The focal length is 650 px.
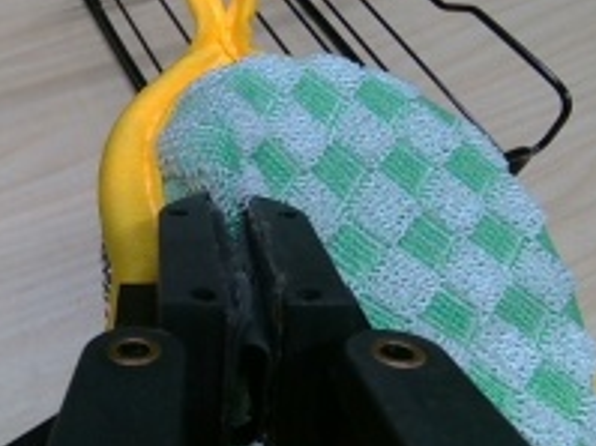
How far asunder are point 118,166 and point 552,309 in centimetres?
9.5

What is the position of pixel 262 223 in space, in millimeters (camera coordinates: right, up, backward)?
(-6, 0, -108)

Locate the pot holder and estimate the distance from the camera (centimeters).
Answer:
[372,187], 15.2 centimeters

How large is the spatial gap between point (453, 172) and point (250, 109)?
0.050 m

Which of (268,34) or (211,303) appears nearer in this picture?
(211,303)

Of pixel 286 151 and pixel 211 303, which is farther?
pixel 286 151

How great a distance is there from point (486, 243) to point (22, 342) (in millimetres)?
156

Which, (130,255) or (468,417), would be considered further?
(130,255)

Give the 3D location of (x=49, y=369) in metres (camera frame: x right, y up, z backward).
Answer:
(-0.086, -0.051, -0.215)

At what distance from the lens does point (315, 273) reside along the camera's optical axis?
0.294ft

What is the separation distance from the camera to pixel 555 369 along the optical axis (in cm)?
13.7

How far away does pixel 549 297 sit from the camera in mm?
149

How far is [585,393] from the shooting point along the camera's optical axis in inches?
5.34

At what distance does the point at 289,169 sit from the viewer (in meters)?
0.146

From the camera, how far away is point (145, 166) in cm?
13.7

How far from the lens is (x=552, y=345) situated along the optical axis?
0.141m

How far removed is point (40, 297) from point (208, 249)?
160mm

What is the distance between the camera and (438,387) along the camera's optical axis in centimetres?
7.0
